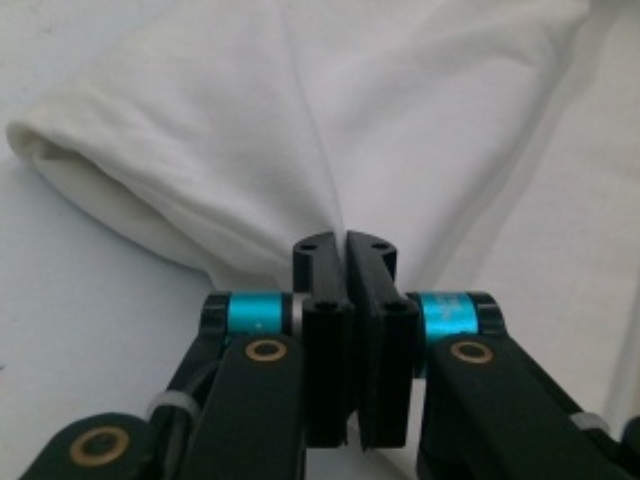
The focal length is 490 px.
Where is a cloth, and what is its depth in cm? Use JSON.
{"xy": [278, 120], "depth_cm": 14.1}
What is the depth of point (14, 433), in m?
0.114
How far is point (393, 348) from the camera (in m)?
0.080
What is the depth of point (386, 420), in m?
0.083
